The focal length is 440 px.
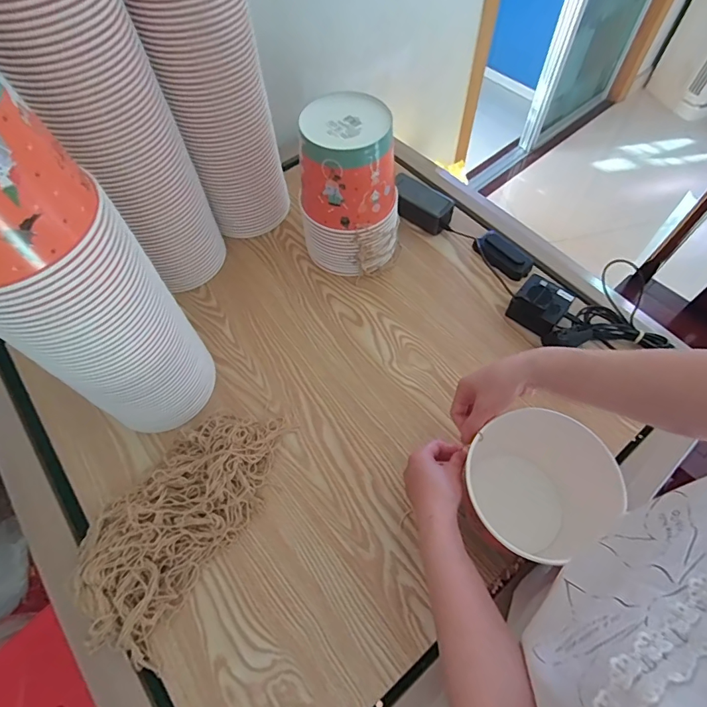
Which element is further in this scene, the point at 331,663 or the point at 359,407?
the point at 359,407

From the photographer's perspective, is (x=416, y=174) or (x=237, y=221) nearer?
(x=237, y=221)

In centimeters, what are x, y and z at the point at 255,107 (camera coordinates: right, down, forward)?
(-15.0, -37.9, 67.2)

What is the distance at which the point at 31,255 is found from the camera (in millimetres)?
379

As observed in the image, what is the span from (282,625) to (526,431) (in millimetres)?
402

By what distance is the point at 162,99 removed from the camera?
1.949 ft

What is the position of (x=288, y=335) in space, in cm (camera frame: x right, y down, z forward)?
(-10.8, -2.9, 72.5)

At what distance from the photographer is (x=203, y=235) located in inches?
29.27

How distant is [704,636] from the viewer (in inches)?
9.37

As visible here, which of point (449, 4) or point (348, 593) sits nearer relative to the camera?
point (348, 593)

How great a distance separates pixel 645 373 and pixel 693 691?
26.1 cm

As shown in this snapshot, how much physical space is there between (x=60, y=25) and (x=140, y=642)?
26.71 inches

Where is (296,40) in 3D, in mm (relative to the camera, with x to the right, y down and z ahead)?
(-159, -869, 1212)

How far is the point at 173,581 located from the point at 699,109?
2.791 m

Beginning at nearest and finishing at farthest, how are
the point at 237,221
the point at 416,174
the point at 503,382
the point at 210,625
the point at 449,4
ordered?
1. the point at 503,382
2. the point at 210,625
3. the point at 237,221
4. the point at 416,174
5. the point at 449,4

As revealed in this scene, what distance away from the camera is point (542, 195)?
6.406 feet

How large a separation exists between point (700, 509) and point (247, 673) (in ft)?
1.608

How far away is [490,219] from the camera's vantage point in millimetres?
839

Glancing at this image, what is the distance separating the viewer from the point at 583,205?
196.9cm

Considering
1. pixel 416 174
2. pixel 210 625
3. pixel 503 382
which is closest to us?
pixel 503 382

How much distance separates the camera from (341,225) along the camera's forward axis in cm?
67.5

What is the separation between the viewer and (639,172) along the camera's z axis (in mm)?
1970

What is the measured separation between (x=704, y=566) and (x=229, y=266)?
0.749 m
